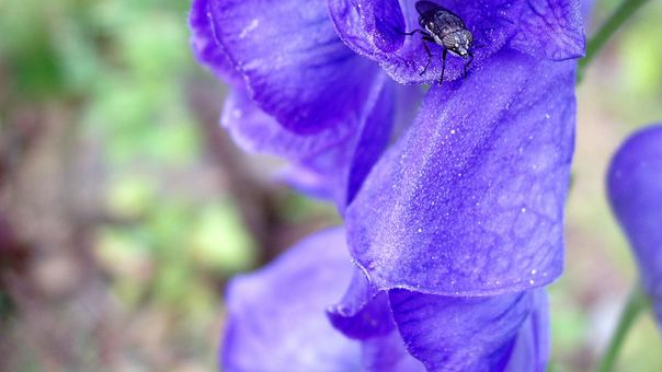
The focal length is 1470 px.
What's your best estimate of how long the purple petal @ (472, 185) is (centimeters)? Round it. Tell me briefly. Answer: Around 2 cm, longest side.
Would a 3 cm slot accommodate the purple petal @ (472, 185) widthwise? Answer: Yes
